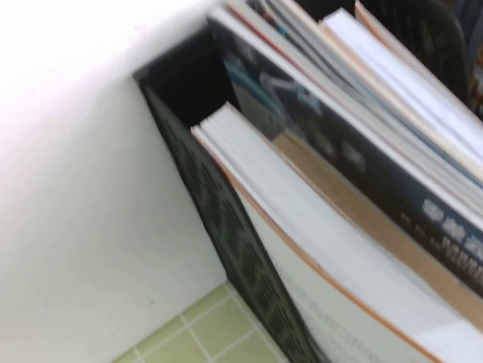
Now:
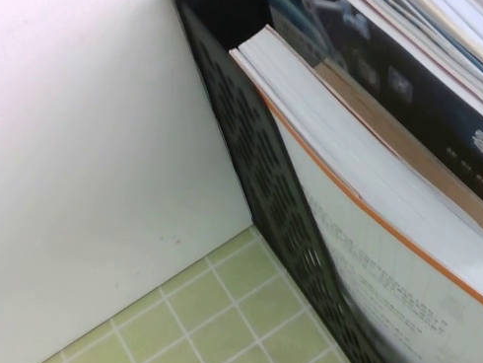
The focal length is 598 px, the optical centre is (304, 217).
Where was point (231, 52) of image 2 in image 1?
[193, 131]
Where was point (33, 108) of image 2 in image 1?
[2, 187]
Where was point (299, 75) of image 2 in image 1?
[258, 150]
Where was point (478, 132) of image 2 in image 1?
[427, 201]
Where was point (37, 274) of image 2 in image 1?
[10, 344]
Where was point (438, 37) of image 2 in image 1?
[385, 115]
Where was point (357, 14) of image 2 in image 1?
[309, 94]
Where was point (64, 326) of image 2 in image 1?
out of view
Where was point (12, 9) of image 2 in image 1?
out of view
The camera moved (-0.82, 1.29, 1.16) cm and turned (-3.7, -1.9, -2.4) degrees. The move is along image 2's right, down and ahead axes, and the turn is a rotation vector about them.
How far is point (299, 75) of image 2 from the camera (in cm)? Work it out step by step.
Same point in image 1: (258, 150)
Lens distortion: small
Corrected for the turn = (258, 150) rotated by (3.7, 1.9, 2.4) degrees = (281, 109)
Disparity in y = 109 − 75 = 34 px
Pixels from centre = 109 − 217 = -108 px
Depth = (focal length × move down − pixels from centre × move ahead) / disparity = (598 × 1.29 − (-108) × 1.16) / 34 = (771.42 − (-125.28)) / 34 = 896.7 / 34 = 26.4 cm
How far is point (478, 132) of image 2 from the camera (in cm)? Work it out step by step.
Same point in image 1: (427, 201)
Lens distortion: small
Corrected for the turn = (427, 201) rotated by (3.7, 1.9, 2.4) degrees = (450, 168)
Disparity in y = 168 − 132 = 36 px
Pixels from centre = 168 − 217 = -49 px
Depth = (focal length × move down − pixels from centre × move ahead) / disparity = (598 × 1.29 − (-49) × 1.16) / 36 = (771.42 − (-56.84)) / 36 = 828.26 / 36 = 23.0 cm
